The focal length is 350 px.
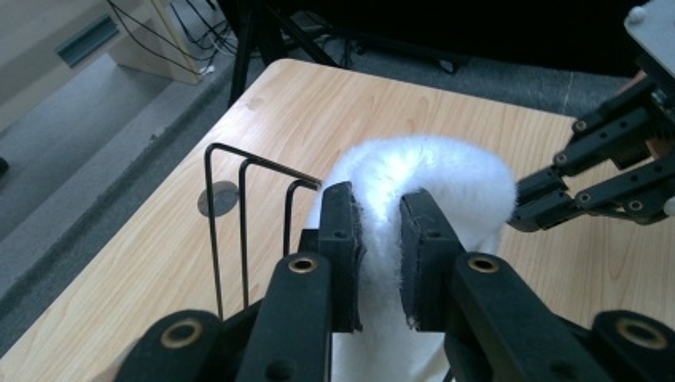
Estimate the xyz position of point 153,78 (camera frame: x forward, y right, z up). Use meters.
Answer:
(1.609, -0.864, 0.528)

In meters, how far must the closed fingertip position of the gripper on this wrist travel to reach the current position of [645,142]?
0.184

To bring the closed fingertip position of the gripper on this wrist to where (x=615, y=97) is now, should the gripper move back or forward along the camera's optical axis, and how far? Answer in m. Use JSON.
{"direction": "forward", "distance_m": 0.078}

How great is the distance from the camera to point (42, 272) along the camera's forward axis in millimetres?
1098

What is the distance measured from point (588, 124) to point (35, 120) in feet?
6.796

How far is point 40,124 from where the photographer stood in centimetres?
154.3

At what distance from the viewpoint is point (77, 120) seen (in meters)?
1.523

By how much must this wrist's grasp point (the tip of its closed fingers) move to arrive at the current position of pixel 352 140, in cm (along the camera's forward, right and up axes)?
(29.7, 0.8, 6.7)

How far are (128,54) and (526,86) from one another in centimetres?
172.7

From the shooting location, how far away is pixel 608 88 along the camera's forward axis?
1173 millimetres

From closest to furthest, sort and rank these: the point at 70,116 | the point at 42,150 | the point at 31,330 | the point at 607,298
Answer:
the point at 607,298 → the point at 31,330 → the point at 42,150 → the point at 70,116

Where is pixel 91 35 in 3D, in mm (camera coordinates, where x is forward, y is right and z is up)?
(1133, -815, 515)

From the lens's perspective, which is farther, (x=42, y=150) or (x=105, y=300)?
(x=42, y=150)

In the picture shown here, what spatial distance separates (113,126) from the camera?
145.5 centimetres

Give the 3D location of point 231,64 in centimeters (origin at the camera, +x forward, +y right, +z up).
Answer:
(158.4, -48.9, 58.4)

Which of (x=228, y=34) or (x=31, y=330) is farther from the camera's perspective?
(x=228, y=34)

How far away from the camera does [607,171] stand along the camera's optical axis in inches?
13.23

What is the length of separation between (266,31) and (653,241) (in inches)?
51.51

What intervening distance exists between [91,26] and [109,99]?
20.59 inches

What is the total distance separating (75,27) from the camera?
42.84 inches

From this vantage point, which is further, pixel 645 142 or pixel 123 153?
pixel 123 153

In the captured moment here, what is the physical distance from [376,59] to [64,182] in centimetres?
132.7

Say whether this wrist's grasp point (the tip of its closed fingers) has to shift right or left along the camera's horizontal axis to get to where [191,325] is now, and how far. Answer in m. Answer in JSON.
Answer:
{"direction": "left", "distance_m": 0.034}

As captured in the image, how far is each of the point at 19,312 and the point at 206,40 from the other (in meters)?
1.337

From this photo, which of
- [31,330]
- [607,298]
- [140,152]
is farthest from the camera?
[140,152]

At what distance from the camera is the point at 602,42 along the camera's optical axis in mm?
999

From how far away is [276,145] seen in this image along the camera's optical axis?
1.394 feet
